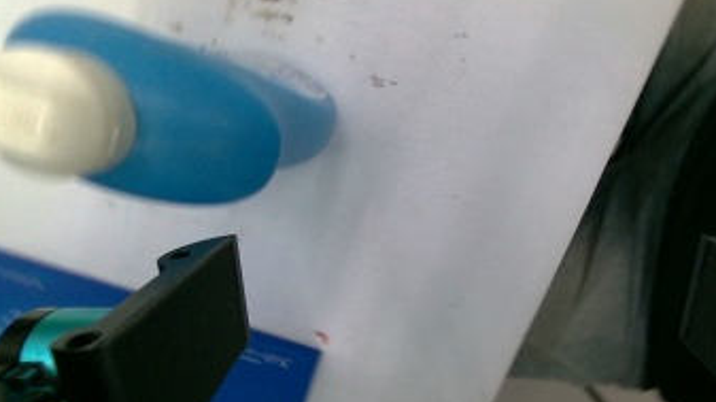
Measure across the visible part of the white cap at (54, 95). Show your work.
Real size ≈ 3.0 cm
Edges: (54, 49), (54, 175)
Size in the image = 175 − 49 = 126 px
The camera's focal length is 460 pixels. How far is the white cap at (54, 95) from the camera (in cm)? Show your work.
Depth = focal length × real size ÷ size in the image = 460 × 3.0 ÷ 126 = 11.0 cm
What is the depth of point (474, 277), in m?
0.339
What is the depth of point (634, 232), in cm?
44.6
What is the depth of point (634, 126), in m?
0.433
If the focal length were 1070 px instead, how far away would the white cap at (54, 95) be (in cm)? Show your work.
Depth = focal length × real size ÷ size in the image = 1070 × 3.0 ÷ 126 = 25.5 cm
